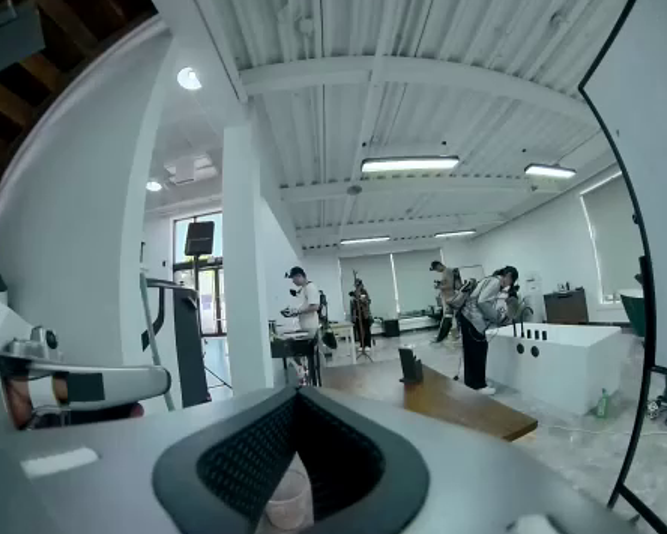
Can the camera see the table right now?
yes
